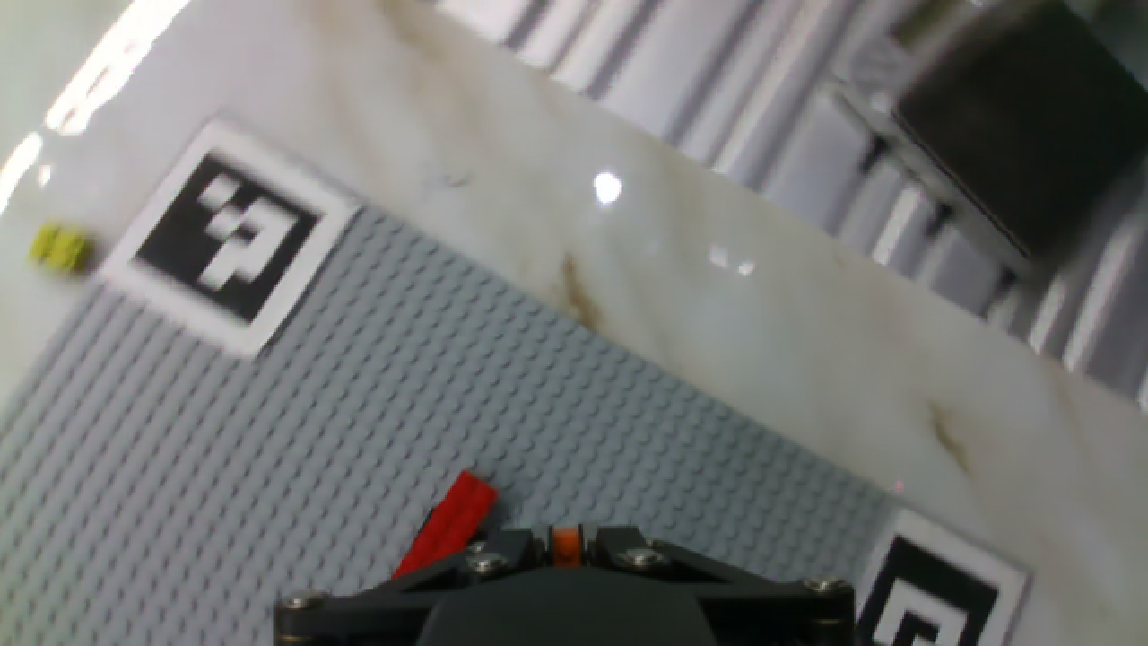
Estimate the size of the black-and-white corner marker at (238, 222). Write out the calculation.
Physical size ≈ 7.6 cm
Endpoints: (174, 322), (284, 154)
Size in the image = √((284 - 174)² + (322 - 154)²) = 201 px
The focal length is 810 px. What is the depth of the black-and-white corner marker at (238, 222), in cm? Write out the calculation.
Depth = focal length · physical size / size in the image = 810 · 7.6 / 201 = 30.6 cm
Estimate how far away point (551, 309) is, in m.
0.33
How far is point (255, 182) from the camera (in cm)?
31.3
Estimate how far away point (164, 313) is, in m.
0.30
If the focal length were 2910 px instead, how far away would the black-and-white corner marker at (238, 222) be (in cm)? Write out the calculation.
Depth = focal length · physical size / size in the image = 2910 · 7.6 / 201 = 110.0 cm
